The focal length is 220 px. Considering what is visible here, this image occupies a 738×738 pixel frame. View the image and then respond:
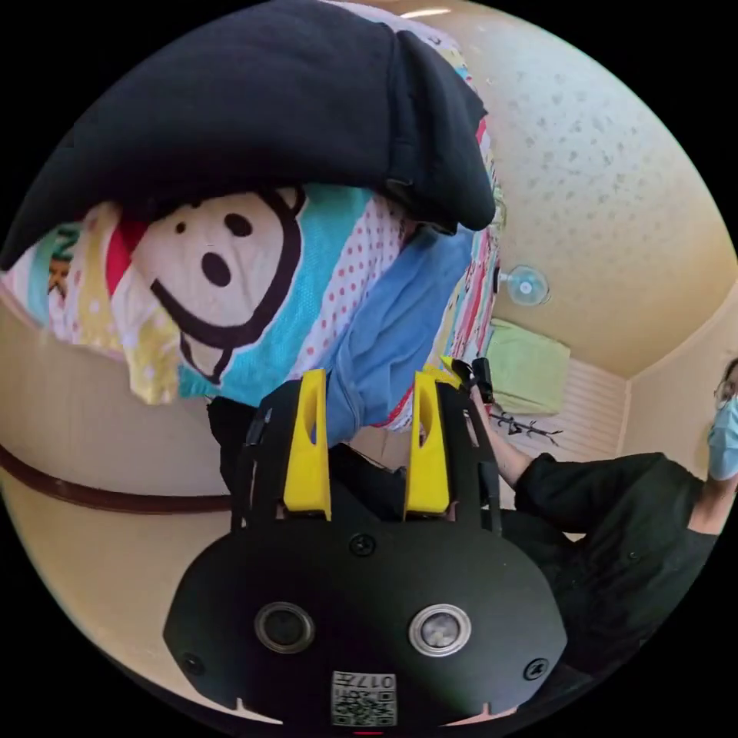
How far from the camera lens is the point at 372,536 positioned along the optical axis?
0.154 ft

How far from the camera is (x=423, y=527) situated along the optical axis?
4.9 centimetres
